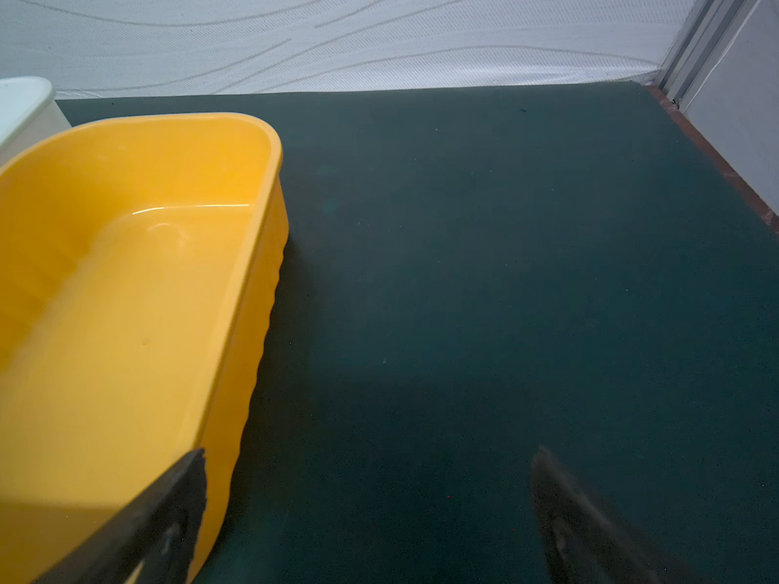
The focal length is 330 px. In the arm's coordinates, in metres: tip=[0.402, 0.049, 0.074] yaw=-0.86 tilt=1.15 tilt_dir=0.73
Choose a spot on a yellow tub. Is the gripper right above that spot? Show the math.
Yellow tub: at (77, 307)
Where the gripper would land: (370, 500)
Offset right in the picture ≈ -0.183 m
Offset up in the picture ≈ 0.099 m
Picture right, in the arm's axes = (cos(yaw), sin(yaw)) = (cos(-0.86), sin(-0.86)) = (0.652, -0.758)
Picture up, in the arm's axes = (-sin(yaw), cos(yaw)) = (0.758, 0.652)
Move = offset right * picture right + offset up * picture up = -0.183 * (0.652, -0.758) + 0.099 * (0.758, 0.652) = (-0.044, 0.203) m
Goal = tip + move = (0.402, 0.049) + (-0.044, 0.203) = (0.358, 0.252) m
Length of the move = sqrt((-0.044)^2 + 0.203^2) = 0.208 m
Lined up (within 0.02 m)? 0.208 >= 0.02, so no
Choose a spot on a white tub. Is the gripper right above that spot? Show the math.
White tub: at (6, 108)
Where the gripper would land: (370, 500)
Offset right in the picture ≈ -0.292 m
Offset up in the picture ≈ 0.254 m
Picture right, in the arm's axes = (cos(yaw), sin(yaw)) = (cos(-0.86), sin(-0.86)) = (0.652, -0.758)
Picture up, in the arm's axes = (-sin(yaw), cos(yaw)) = (0.758, 0.652)
Move = offset right * picture right + offset up * picture up = -0.292 * (0.652, -0.758) + 0.254 * (0.758, 0.652) = (0.002, 0.387) m
Goal = tip + move = (0.402, 0.049) + (0.002, 0.387) = (0.404, 0.436) m
Length of the move = sqrt(0.002^2 + 0.387^2) = 0.387 m
Lined up (within 0.02 m)? 0.387 >= 0.02, so no
